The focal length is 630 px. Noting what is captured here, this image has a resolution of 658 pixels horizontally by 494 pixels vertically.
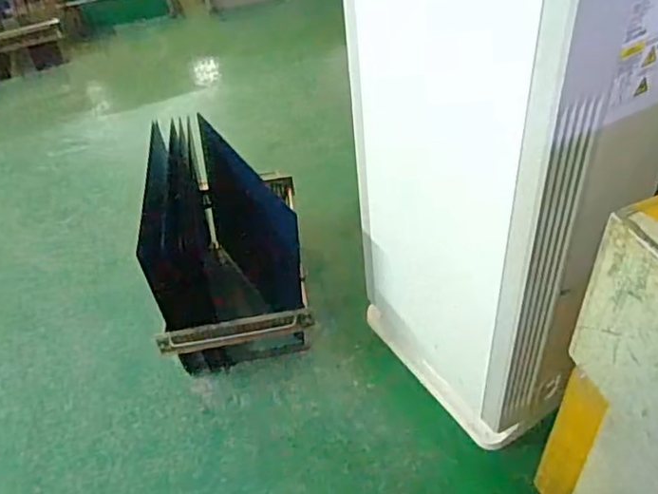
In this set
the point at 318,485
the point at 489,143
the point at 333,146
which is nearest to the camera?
the point at 489,143

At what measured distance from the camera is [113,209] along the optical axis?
2.488m

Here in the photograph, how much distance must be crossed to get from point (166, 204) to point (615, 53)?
1188 millimetres

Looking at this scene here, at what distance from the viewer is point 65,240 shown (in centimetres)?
234.5

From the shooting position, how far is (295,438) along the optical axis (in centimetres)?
172.9

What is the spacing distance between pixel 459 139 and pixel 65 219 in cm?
172.0

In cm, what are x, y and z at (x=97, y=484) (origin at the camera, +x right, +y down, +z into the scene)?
(-60.1, 61.9, 167.2)

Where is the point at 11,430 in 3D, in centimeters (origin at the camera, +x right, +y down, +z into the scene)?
(-88.5, 51.4, 181.4)

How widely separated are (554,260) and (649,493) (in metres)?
0.476

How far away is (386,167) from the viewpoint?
147.3 centimetres

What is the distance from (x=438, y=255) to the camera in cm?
152.8

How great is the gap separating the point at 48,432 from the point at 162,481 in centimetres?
38.9

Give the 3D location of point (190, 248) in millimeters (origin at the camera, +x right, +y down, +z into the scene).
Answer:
(-378, 4, 1741)

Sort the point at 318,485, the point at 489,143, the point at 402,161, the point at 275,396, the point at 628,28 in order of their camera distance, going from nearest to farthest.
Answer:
the point at 628,28
the point at 489,143
the point at 402,161
the point at 318,485
the point at 275,396

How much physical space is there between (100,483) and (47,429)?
0.251 metres

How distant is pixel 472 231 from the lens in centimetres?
143.3

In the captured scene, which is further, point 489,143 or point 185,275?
point 185,275

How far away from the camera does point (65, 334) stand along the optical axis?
2.028m

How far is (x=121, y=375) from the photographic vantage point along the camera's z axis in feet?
6.243

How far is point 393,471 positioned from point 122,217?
1.432 meters

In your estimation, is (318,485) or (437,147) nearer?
(437,147)

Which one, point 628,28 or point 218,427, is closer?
point 628,28

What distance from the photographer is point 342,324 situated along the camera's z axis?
1.982m
